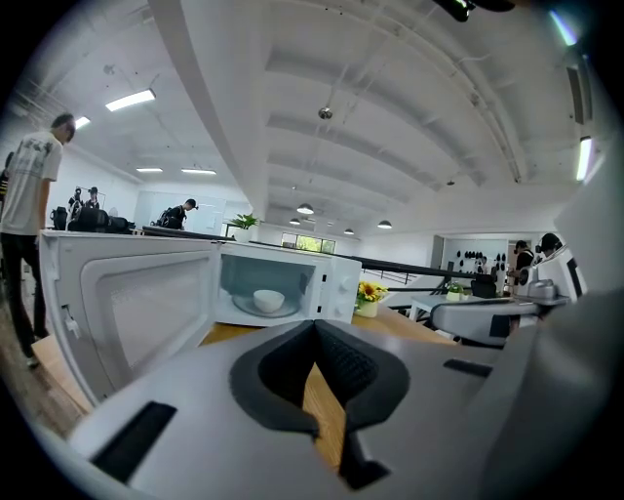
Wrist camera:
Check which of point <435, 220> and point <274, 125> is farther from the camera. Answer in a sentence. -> That's point <435, 220>.
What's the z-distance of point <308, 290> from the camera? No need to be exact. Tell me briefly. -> Around 0.5 meters.
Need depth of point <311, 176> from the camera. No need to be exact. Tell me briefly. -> Depth: 4.4 meters.
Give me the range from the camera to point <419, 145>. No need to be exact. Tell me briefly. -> Roughly 2.5 meters.
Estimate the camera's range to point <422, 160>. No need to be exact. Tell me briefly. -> Around 2.9 meters.
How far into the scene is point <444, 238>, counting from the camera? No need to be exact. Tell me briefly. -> 4.9 meters, roughly.
